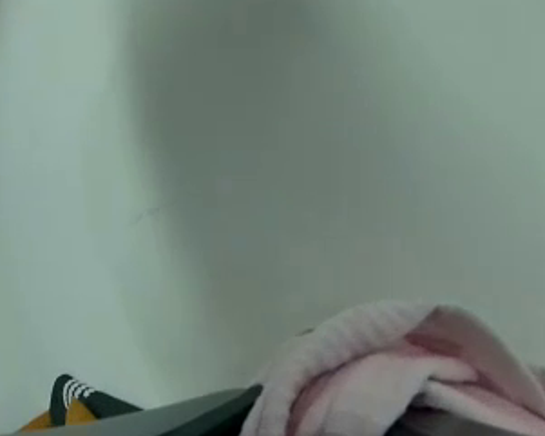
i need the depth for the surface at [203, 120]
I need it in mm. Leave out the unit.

272

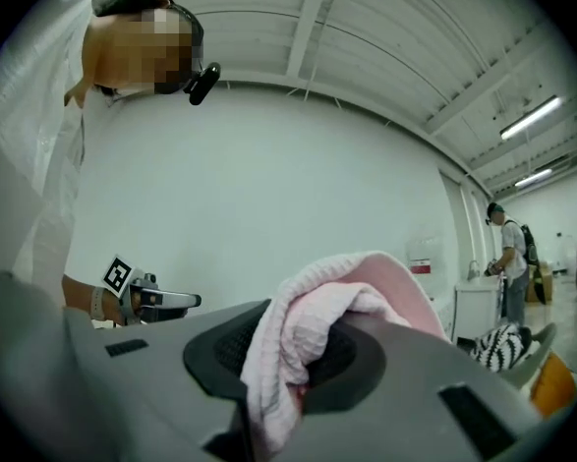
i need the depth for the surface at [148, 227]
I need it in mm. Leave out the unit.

691

